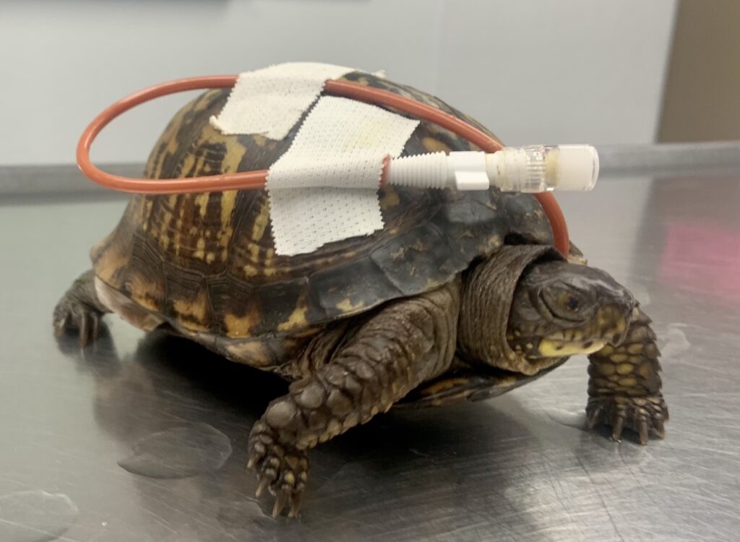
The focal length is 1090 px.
Query: How long do you think the medical tape near (x=333, y=175) is?
Result: Probably 4.6 centimeters.
Query: Would the eastern box turtle go between two walls 8 centimeters apart?
Result: Nope
Query: Any idea how wide the medical tape near (x=333, y=175) is?
Result: The medical tape near (x=333, y=175): about 3.0 centimeters.
Query: the tube connector near (x=501, y=169), width
Result: Something like 1.0 centimeters.
Query: how big is the tube connector near (x=501, y=169) lengthwise
Result: About 5.2 centimeters, I think.
